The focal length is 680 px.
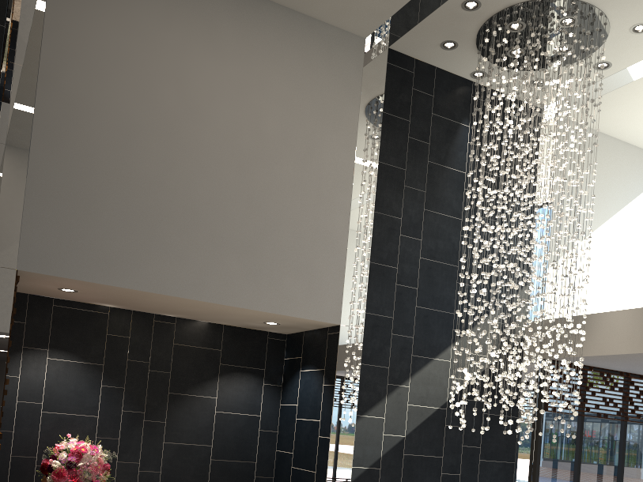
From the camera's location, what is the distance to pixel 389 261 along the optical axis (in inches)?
303

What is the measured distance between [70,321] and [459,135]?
492 centimetres

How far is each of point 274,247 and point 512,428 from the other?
3729 millimetres

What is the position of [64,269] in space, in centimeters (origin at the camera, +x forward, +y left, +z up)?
(600, 225, -24)

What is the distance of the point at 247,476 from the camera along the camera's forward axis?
7714 millimetres

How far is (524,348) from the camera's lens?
6336 millimetres

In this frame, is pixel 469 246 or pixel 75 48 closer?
pixel 75 48

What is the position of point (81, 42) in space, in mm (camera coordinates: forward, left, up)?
(6513, 2132, 1720)

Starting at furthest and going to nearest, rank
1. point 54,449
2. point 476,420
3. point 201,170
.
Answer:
point 476,420 > point 201,170 > point 54,449

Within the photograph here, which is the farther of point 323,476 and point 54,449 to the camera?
point 323,476

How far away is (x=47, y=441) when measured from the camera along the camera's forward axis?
6755 millimetres

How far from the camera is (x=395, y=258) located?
25.4 feet

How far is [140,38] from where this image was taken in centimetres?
679

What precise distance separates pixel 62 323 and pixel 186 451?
1.96 meters

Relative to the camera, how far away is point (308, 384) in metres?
7.58

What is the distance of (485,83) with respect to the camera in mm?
8782

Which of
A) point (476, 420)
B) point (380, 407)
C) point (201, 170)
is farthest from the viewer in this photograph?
point (476, 420)

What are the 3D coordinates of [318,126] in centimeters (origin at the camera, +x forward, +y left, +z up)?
(757, 4, 115)

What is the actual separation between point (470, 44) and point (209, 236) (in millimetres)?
3591

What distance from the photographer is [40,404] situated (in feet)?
22.3

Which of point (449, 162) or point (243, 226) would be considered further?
point (449, 162)

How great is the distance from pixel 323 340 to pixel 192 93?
2.82 m

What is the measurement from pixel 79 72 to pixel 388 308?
3.81 meters
